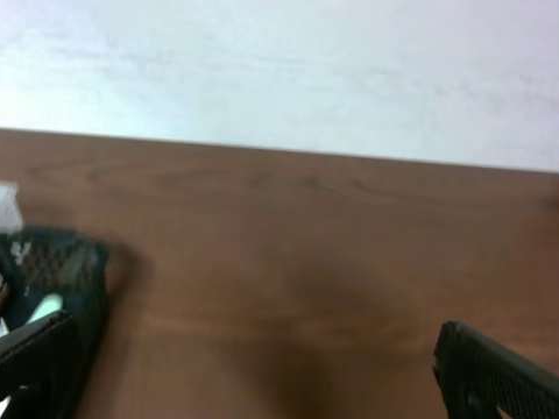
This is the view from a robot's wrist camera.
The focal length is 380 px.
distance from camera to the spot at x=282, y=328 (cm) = 41.6
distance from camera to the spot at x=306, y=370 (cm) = 38.7
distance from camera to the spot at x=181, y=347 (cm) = 38.5
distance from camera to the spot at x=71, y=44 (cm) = 51.3
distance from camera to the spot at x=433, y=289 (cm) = 48.0
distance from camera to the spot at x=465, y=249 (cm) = 53.5
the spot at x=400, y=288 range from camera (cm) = 47.5
